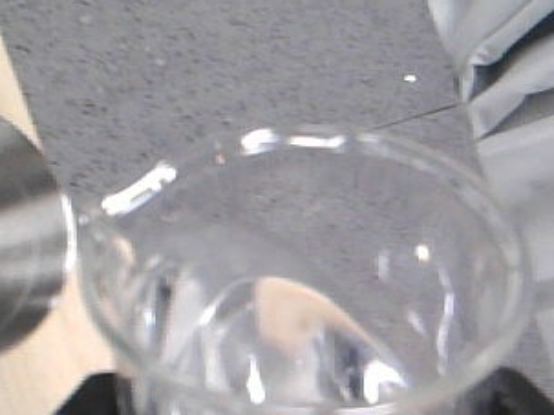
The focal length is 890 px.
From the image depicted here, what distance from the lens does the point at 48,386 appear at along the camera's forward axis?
32.9 cm

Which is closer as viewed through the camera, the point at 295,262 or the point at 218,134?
the point at 295,262

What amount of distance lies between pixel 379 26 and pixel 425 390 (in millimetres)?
462

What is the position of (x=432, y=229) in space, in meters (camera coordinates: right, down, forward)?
(0.031, 0.004, 0.177)

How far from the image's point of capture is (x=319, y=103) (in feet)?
1.627

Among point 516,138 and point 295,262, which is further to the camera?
point 516,138

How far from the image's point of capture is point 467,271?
0.554ft

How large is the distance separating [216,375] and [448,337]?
41 mm

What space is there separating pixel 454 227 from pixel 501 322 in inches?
1.10

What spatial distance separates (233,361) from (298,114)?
34.6cm

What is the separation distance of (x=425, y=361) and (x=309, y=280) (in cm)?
2.4

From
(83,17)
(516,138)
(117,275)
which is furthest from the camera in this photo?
(516,138)

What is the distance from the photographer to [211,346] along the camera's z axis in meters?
0.143

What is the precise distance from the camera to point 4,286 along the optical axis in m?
0.153

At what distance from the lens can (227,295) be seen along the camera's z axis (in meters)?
0.141

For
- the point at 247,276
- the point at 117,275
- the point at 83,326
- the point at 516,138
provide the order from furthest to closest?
the point at 516,138 > the point at 83,326 > the point at 247,276 > the point at 117,275

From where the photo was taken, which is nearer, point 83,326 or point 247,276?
point 247,276

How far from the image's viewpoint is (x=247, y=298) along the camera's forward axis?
0.471 ft

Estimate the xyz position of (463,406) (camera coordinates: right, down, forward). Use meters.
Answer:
(0.023, 0.025, 0.112)

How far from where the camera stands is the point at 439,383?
0.111 metres

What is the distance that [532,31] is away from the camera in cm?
54.6

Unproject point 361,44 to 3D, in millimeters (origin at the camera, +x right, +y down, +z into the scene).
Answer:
(51, -98, 534)

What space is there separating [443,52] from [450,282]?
17.72 inches
